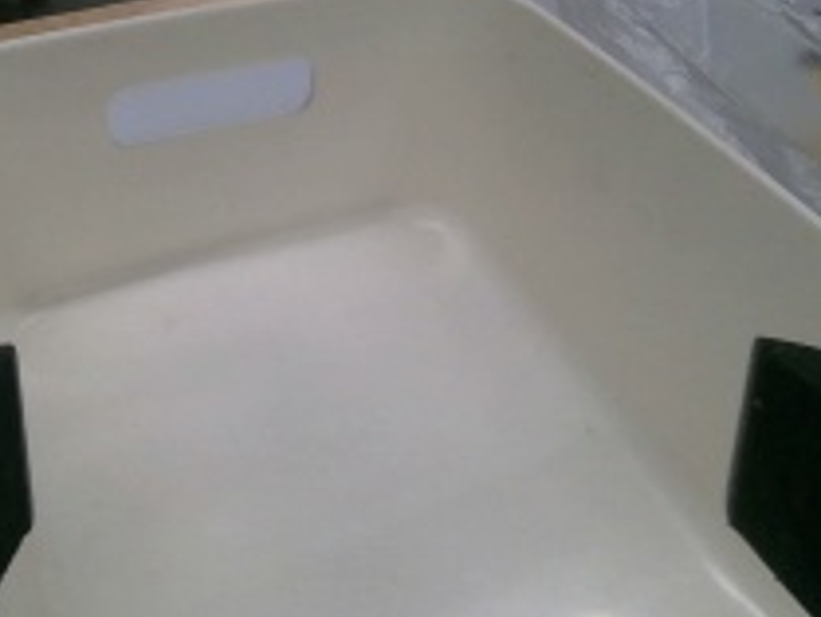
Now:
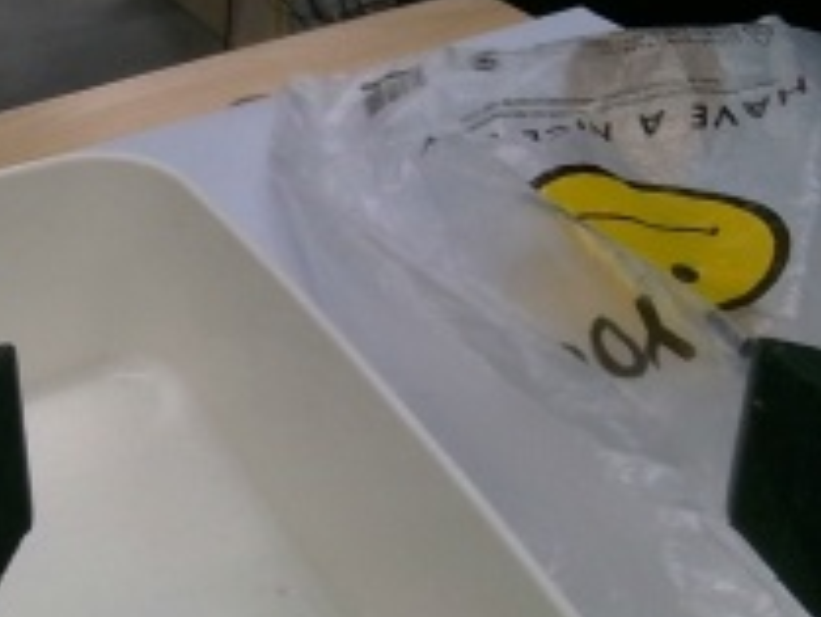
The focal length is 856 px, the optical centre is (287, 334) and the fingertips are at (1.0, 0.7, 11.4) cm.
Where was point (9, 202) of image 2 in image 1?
[348, 20]
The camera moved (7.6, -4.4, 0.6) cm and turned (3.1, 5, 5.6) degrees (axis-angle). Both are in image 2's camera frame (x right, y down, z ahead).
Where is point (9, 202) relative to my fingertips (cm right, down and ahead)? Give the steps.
Same point in image 1: (348, 20)
Lens distortion: small
Corrected for the turn = (348, 20) rotated by (-3.1, -5, -5.6) degrees = (245, 71)
Parallax in x = 245 - 9 = 236 px
Pixels from centre = 245 - 287 = -42 px
Depth = (focal length · move right - pixels from centre · move ahead) / parallax = (856 · 7.6 - (-42) · 0.6) / 236 = (6505.6 - (-25.2)) / 236 = 6530.8 / 236 = 27.7 cm
Right of the camera = (x - centre x) · depth / focal length = (9 - 287) · 27.7 / 856 = -9.0 cm
Down from the camera = (y - centre y) · depth / focal length = (202 - 334) · 27.7 / 856 = -4.3 cm
Offset = (right, down, depth) - fingertips = (-9.0, -4.3, 27.7) - (1.0, 0.7, 11.4) = (-10.0, -5.0, 16.3) cm
Between the fingers? no
